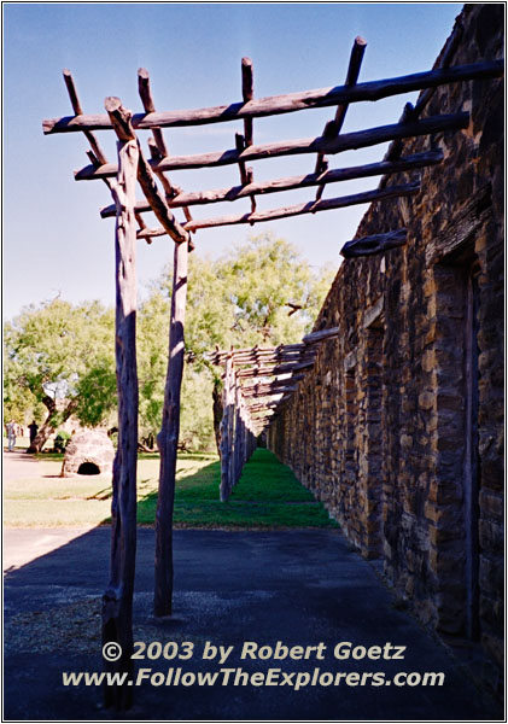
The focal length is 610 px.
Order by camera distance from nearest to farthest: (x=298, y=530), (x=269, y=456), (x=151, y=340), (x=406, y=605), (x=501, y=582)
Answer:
1. (x=501, y=582)
2. (x=406, y=605)
3. (x=298, y=530)
4. (x=151, y=340)
5. (x=269, y=456)

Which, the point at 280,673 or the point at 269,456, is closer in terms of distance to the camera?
the point at 280,673

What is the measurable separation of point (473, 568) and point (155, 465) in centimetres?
2059

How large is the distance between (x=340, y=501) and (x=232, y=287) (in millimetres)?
20870

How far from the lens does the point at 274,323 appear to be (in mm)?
29406

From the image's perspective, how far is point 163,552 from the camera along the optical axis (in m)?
4.86

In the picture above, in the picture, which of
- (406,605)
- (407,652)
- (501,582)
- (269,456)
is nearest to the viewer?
(501,582)

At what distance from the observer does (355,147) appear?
4.10 m

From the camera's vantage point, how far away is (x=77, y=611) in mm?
4836

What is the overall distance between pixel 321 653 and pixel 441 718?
99 cm

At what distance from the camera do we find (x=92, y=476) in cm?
1814

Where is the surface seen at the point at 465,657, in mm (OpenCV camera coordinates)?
(1306, 1824, 3797)

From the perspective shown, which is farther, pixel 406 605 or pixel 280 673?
pixel 406 605

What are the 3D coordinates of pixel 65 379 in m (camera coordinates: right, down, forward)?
(-8.95, 0.83, 29.20)

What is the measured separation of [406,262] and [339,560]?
11.3ft

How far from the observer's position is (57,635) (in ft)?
14.0

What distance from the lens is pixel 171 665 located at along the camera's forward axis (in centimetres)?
376

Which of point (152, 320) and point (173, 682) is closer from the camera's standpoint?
point (173, 682)

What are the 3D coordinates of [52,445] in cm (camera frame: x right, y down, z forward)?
(-1259, 524, 3838)

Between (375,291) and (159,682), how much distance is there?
4550mm

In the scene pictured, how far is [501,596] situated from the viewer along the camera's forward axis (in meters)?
3.09

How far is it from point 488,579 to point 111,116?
338 cm

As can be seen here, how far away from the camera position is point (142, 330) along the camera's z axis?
26.2m
